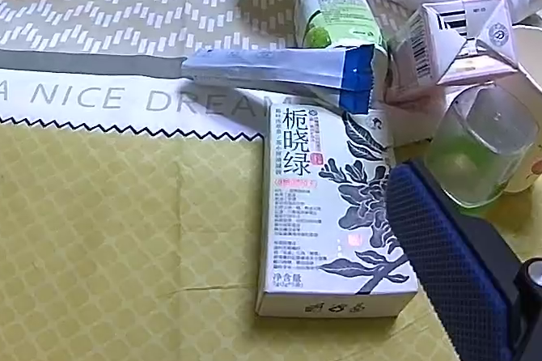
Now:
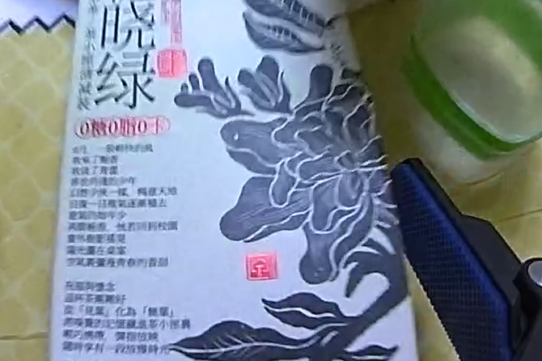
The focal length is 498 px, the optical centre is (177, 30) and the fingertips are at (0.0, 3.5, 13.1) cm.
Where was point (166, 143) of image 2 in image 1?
[315, 190]
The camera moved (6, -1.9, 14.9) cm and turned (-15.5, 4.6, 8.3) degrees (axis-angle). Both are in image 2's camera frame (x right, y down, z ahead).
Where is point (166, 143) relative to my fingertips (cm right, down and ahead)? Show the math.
Match in image 1: (315, 190)
Lens distortion: too large to triangulate
Estimated depth: about 10.6 cm
Right of the camera = (x - centre x) * depth / focal length = (166 - 177) * 10.6 / 498 = -0.2 cm
Down from the camera = (y - centre y) * depth / focal length = (143 - 30) * 10.6 / 498 = 2.4 cm
From the fingertips = (right, down, depth) - fingertips = (-0.2, 2.4, 10.6) - (0.0, 3.5, 13.1) = (-0.2, -1.1, -2.5) cm
Would closing now pinch that exact spot? maybe
